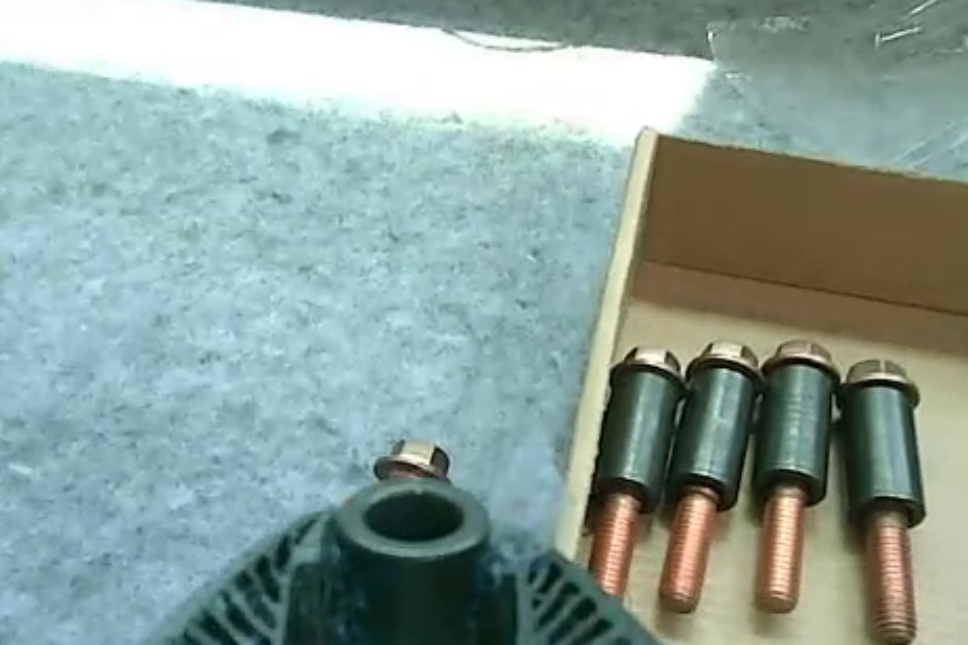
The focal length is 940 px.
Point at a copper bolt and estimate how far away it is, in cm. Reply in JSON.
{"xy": [696, 512], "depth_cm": 23.1}
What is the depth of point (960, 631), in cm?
22.5
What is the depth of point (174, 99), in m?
0.346
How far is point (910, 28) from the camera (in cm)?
37.3
